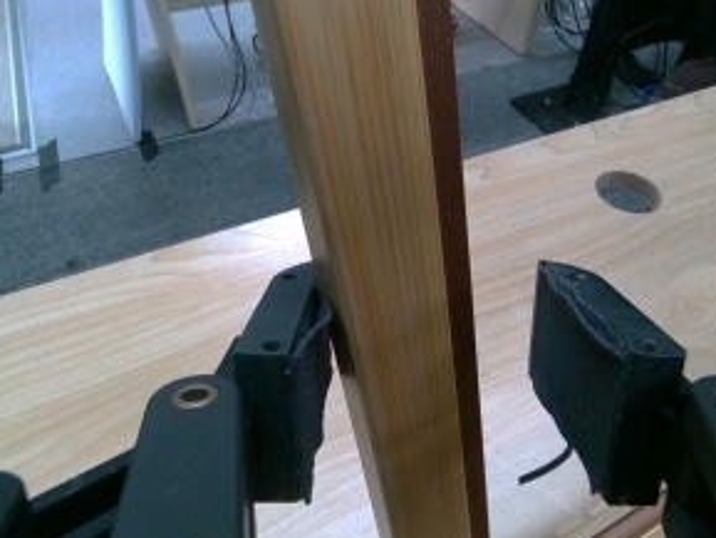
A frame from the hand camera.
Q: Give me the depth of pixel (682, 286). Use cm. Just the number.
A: 34.1
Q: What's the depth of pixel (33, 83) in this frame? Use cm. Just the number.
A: 174.6
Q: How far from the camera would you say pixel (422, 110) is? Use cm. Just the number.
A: 7.3
